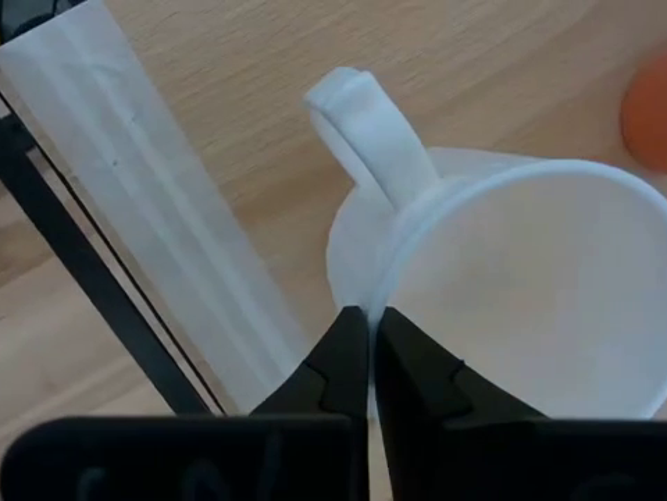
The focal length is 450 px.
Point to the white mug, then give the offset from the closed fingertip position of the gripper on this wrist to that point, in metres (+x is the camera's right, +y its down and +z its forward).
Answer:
(541, 285), offset (0.055, -0.009, 0.032)

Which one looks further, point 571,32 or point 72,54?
point 571,32

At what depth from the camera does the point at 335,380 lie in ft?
0.229

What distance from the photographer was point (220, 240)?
0.559ft

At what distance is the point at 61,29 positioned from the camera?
0.152m

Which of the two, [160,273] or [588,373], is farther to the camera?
[160,273]

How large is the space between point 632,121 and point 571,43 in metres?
0.042

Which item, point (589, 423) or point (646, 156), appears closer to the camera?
point (589, 423)

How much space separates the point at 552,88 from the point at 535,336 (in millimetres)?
104

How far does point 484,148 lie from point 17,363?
0.335m

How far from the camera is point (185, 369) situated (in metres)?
0.166

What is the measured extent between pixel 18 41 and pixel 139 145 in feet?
0.168

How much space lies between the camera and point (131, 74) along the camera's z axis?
6.16 inches

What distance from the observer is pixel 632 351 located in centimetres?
12.7

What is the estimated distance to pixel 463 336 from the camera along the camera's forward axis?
0.149 m

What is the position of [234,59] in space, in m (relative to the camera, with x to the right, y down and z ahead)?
(-0.035, -0.068, 0.160)

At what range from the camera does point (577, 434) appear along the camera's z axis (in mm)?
35

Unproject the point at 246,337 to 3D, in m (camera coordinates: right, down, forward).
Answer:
(-0.035, 0.035, 0.181)
